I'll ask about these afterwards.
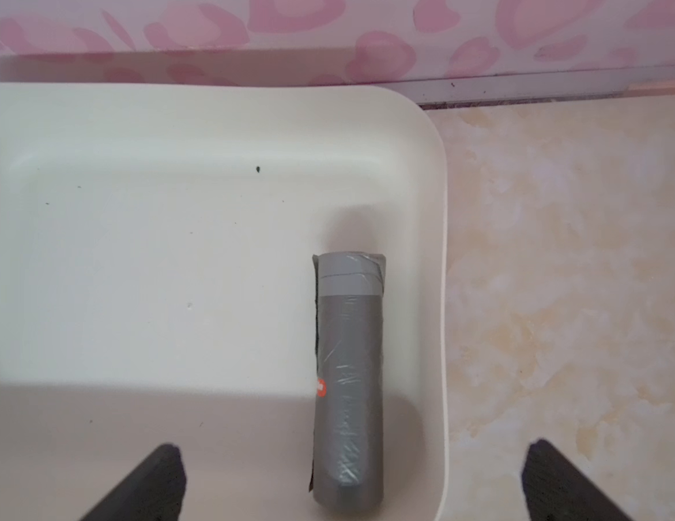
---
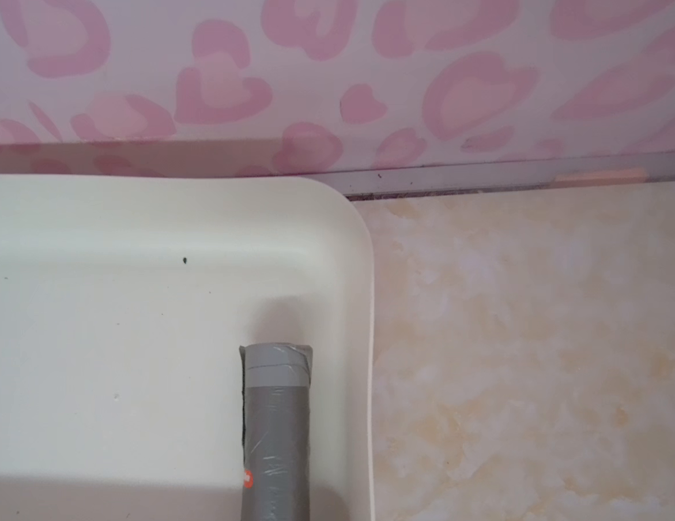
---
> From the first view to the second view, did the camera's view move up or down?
up
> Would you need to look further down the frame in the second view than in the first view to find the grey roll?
yes
